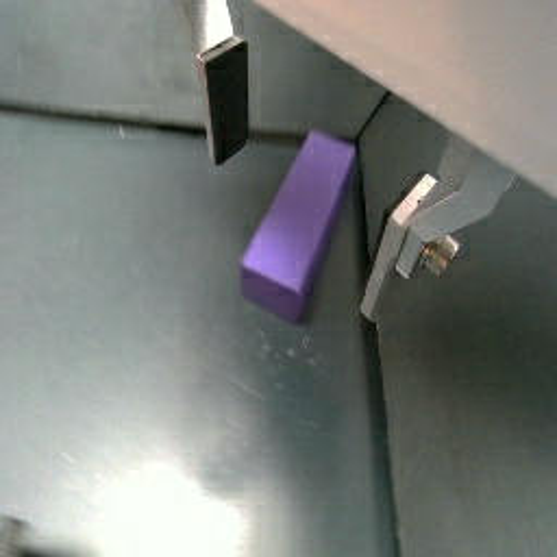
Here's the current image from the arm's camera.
Input: From this vantage point, how far off is pixel x=336, y=114, in inches?
Output: 9.5 inches.
Input: From this vantage point, how far off is pixel x=360, y=510, in inches?
Output: 5.3 inches.
Input: Give the depth of pixel x=27, y=323 relative to the camera. Use inches.
Output: 6.8 inches.
Input: depth of pixel x=16, y=312 relative to pixel x=151, y=468, how much more
Use inches.
Output: 1.4 inches.
Input: Depth of pixel x=114, y=516 from the viewer, in inches?
Output: 5.2 inches.
Input: Measure pixel x=220, y=88 to pixel x=114, y=516, straight line. Use inches.
Output: 5.5 inches.
Input: From the camera, how far is pixel x=220, y=88, in inches?
Output: 5.9 inches.
